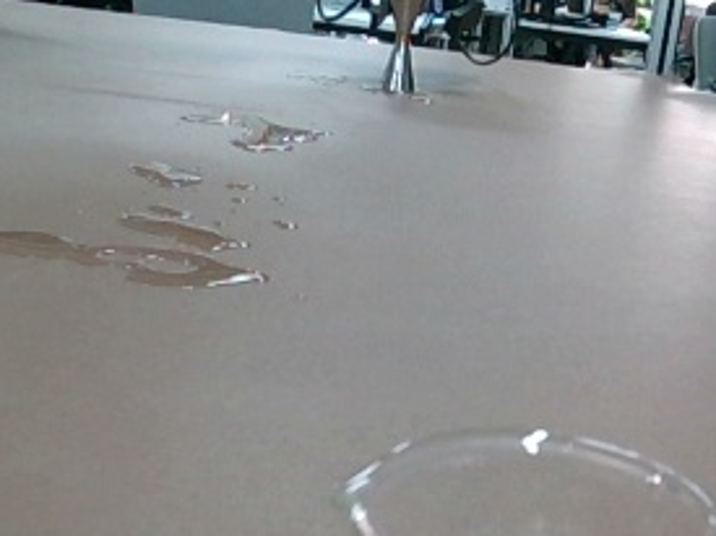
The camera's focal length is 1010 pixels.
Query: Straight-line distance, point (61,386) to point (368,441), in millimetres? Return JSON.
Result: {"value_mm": 91}
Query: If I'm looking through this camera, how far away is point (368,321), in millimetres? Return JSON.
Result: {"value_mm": 377}
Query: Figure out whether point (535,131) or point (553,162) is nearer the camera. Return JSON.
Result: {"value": "point (553,162)"}
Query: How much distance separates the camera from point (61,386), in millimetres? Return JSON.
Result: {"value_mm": 299}
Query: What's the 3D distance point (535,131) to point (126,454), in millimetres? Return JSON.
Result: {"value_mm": 715}
